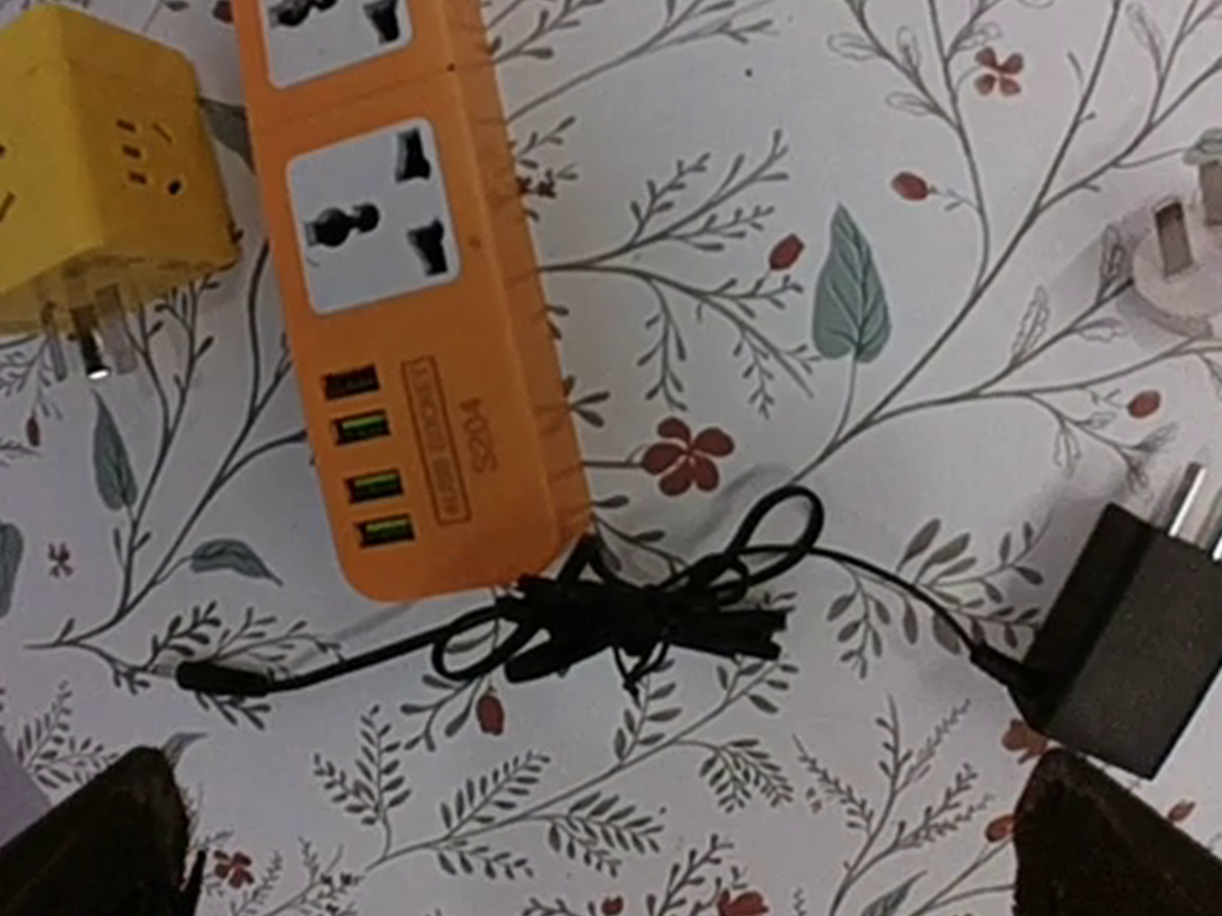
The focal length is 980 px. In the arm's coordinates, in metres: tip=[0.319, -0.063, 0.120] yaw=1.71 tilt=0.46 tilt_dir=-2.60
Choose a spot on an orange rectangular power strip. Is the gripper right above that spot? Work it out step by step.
Orange rectangular power strip: at (399, 233)
Where the gripper would land: (697, 569)
Offset right in the picture ≈ -0.059 m
Offset up in the picture ≈ 0.069 m
Picture right, in the arm's axes = (cos(yaw), sin(yaw)) = (cos(1.71), sin(1.71)) = (-0.139, 0.990)
Picture up, in the arm's axes = (-sin(yaw), cos(yaw)) = (-0.990, -0.139)
Move = offset right × picture right + offset up × picture up = -0.059 × (-0.139, 0.990) + 0.069 × (-0.990, -0.139) = (-0.060, -0.068) m
Target = tip + move = (0.319, -0.063) + (-0.060, -0.068) = (0.259, -0.131) m
Distance to move = √((-0.060)² + (-0.068)²) = 0.091 m
Lined up (within 0.02 m)? 0.091 ≥ 0.02, so no
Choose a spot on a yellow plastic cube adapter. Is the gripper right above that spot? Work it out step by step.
Yellow plastic cube adapter: at (64, 190)
Where the gripper would land: (697, 569)
Offset right in the picture ≈ -0.125 m
Offset up in the picture ≈ 0.077 m
Picture right, in the arm's axes = (cos(yaw), sin(yaw)) = (cos(1.71), sin(1.71)) = (-0.139, 0.990)
Picture up, in the arm's axes = (-sin(yaw), cos(yaw)) = (-0.990, -0.139)
Move = offset right × picture right + offset up × picture up = -0.125 × (-0.139, 0.990) + 0.077 × (-0.990, -0.139) = (-0.059, -0.134) m
Target = tip + move = (0.319, -0.063) + (-0.059, -0.134) = (0.260, -0.197) m
Distance to move = √((-0.059)² + (-0.134)²) = 0.146 m
Lined up (within 0.02 m)? 0.146 ≥ 0.02, so no
